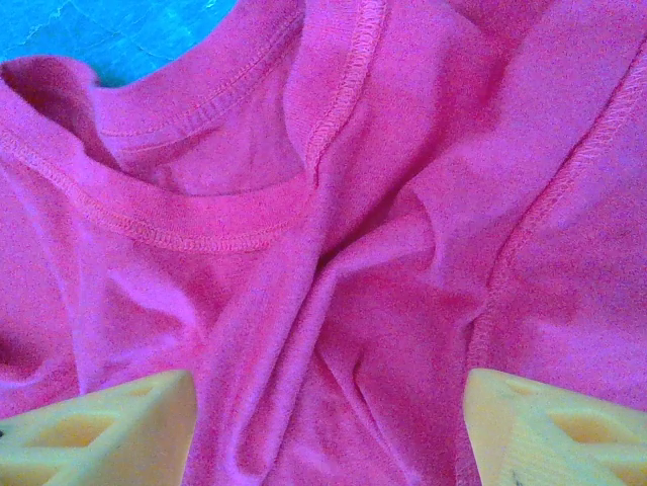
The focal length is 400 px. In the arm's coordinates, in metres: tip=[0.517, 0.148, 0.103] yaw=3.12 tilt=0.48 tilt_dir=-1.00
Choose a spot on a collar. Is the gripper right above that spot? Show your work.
Collar: pixel (202, 228)
Where the gripper would land: (380, 311)
Offset right in the picture ~ -0.082 m
Offset up in the picture ~ 0.035 m
Picture right, in the arm's axes = (cos(yaw), sin(yaw)) = (cos(3.12), sin(3.12)) = (-1.000, 0.022)
Picture up, in the arm's axes = (-sin(yaw), cos(yaw)) = (-0.022, -1.000)
Move = offset right * picture right + offset up * picture up = -0.082 * (-1.000, 0.022) + 0.035 * (-0.022, -1.000) = (0.081, -0.037) m
New position = tip + move = (0.517, 0.148) + (0.081, -0.037) = (0.598, 0.111) m
Length of the move = sqrt(0.081**2 + (-0.037)**2) = 0.089 m
Lined up (within 0.02 m)? 0.089 >= 0.02, so no
